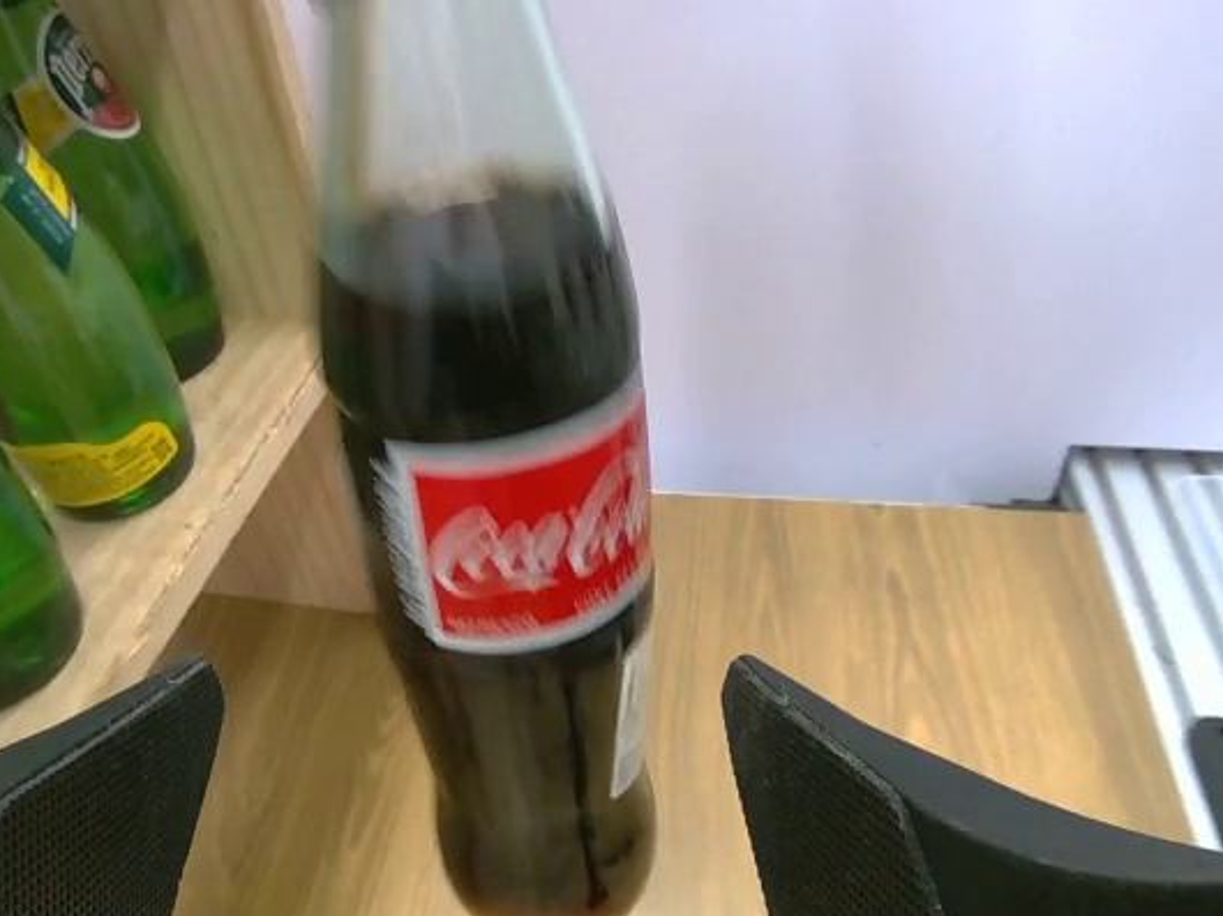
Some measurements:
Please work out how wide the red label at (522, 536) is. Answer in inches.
2.0 inches

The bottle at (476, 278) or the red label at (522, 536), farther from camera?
the red label

